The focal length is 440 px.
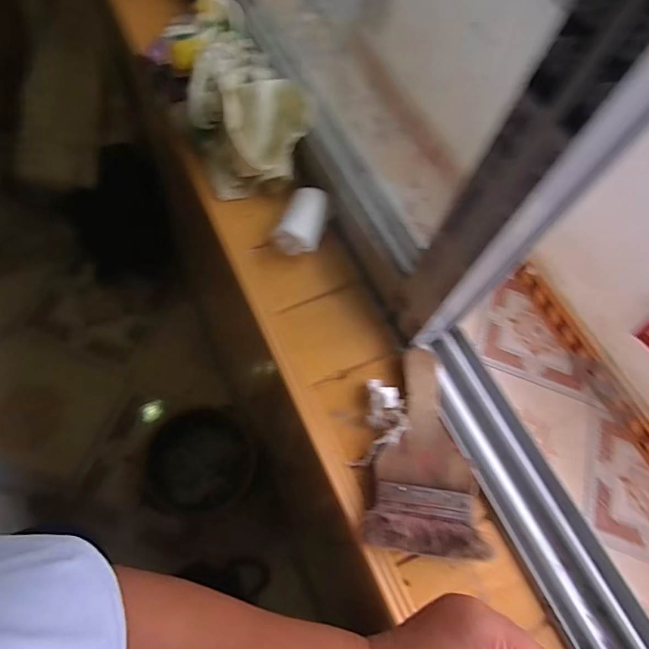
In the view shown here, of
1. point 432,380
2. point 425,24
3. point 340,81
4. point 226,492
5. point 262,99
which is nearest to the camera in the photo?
point 432,380

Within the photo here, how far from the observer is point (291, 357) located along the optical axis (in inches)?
18.39

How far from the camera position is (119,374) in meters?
1.32

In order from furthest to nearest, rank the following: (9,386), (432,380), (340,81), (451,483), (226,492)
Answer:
(340,81) → (9,386) → (226,492) → (432,380) → (451,483)

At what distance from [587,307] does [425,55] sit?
1.16 m

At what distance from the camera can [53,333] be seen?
1363 millimetres

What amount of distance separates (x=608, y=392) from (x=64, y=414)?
66.92 inches

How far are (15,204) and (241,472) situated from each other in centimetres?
118.7

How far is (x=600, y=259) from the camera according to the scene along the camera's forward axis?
1.40 m

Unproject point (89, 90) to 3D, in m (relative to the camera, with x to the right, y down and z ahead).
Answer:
(-0.523, -0.519, 0.950)

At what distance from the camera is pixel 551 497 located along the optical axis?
0.43 m

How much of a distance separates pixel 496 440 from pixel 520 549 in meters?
0.10

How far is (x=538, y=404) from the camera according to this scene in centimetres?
144.5

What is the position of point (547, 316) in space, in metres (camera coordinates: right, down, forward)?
(0.759, -0.025, 1.557)

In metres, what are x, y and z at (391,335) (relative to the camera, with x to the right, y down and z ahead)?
(0.072, 0.013, 0.482)

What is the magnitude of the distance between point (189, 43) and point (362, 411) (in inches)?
19.10

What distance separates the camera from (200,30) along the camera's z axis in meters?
0.55

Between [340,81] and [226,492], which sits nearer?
[226,492]

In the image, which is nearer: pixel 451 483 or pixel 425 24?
pixel 451 483

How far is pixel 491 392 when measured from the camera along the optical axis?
0.47 meters

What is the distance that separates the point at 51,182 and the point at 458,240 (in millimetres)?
1027

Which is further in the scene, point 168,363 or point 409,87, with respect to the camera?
point 409,87

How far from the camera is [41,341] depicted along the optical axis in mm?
1355
